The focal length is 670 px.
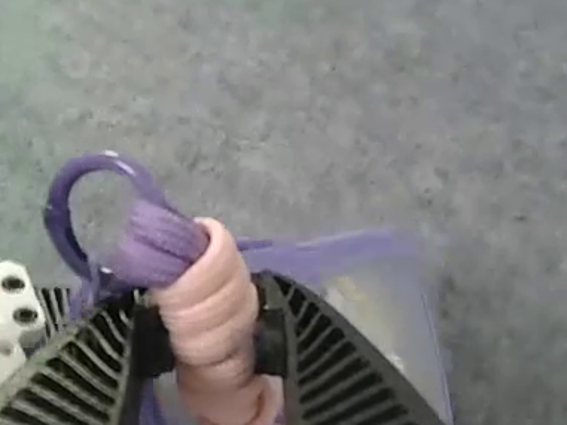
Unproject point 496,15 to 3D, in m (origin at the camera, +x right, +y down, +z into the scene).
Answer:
(0.138, -0.128, 0.436)

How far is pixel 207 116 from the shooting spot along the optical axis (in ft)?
1.344

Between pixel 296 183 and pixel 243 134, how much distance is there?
1.89 inches

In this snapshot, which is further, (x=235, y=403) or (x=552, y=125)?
(x=552, y=125)

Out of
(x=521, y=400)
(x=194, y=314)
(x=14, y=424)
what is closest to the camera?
(x=14, y=424)

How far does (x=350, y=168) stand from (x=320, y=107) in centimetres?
4.8

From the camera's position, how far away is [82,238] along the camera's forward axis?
1.222 ft

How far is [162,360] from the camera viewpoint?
0.112m

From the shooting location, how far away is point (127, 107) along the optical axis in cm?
41.7

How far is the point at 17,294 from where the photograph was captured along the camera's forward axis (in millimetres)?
163

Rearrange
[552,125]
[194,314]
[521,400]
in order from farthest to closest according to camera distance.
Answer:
[552,125]
[521,400]
[194,314]

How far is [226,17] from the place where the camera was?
450mm

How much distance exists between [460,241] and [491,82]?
0.112 meters

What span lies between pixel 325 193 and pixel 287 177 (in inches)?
0.94

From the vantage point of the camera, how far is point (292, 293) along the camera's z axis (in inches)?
4.69

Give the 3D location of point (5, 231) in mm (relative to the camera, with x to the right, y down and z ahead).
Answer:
(-159, 11, 379)

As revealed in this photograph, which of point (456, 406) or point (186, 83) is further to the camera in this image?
point (186, 83)

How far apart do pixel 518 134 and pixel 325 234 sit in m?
0.129

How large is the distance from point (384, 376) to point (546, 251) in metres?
0.285

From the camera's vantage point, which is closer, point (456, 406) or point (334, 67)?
point (456, 406)

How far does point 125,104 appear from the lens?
0.418 metres

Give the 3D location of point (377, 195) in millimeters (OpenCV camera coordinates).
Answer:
(53, -10, 377)

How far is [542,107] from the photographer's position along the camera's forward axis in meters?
0.400
